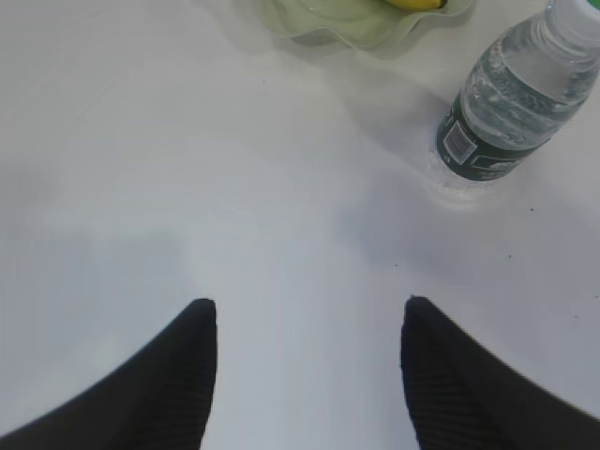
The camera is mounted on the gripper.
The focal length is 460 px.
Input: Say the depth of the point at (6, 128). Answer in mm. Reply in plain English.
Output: Looking through the camera, the point at (6, 128) is about 365 millimeters away.
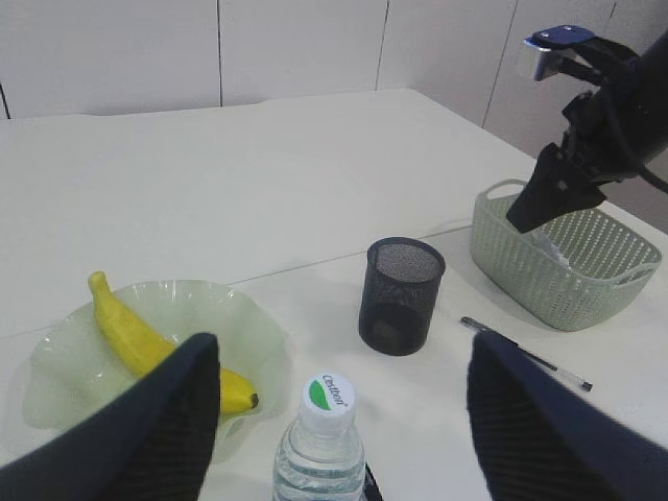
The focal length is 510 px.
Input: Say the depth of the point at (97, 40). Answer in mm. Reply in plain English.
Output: Looking through the camera, the point at (97, 40) is about 957 millimeters away.
